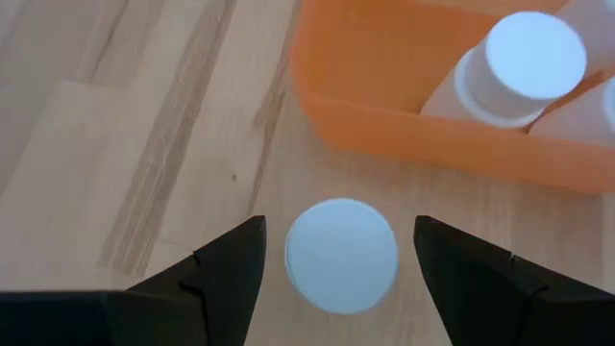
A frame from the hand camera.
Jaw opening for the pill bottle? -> 37 mm
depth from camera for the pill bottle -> 101 mm
